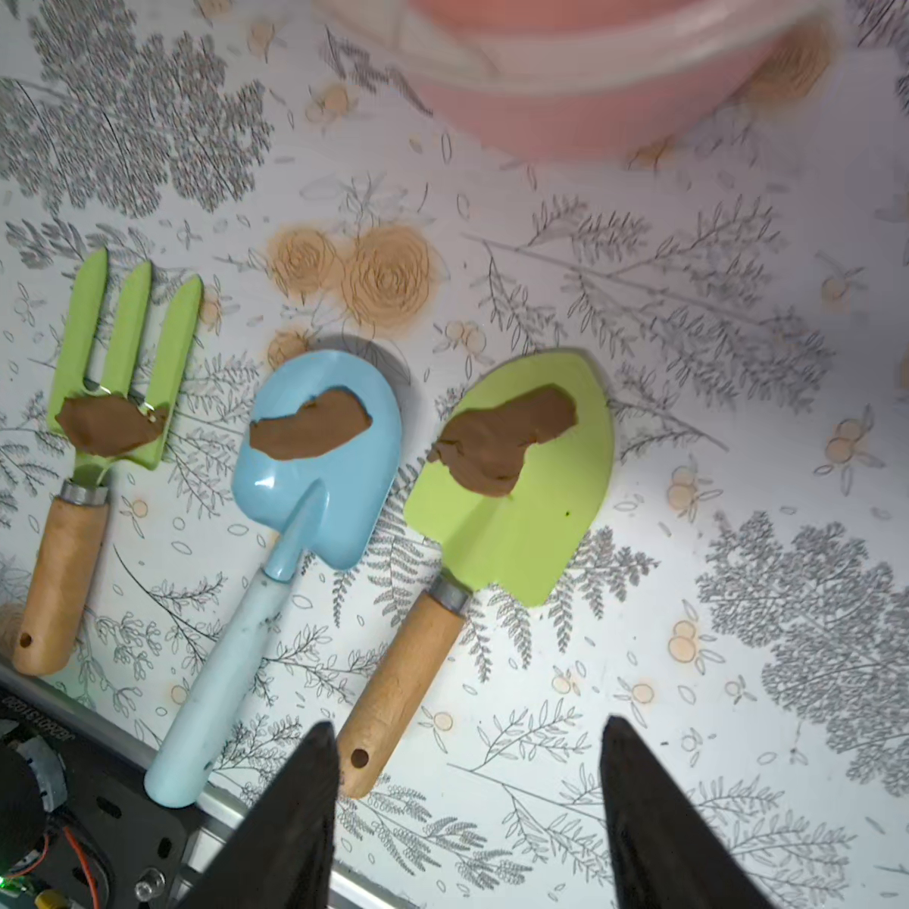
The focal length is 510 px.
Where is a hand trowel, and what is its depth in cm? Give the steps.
Pixel: (510, 538)
Edge pixels: (347, 795), (582, 355)
Span in the image = sqrt((582 - 347)^2 + (795 - 355)^2) = 499 px
Actual span ≈ 18.8 cm
Distance = focal length * actual span / span in the image = 510 * 18.8 / 499 = 19.2 cm
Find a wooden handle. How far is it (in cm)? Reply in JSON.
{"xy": [75, 525], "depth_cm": 23.7}
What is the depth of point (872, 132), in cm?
18.8
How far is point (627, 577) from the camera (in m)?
0.213
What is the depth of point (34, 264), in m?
0.253
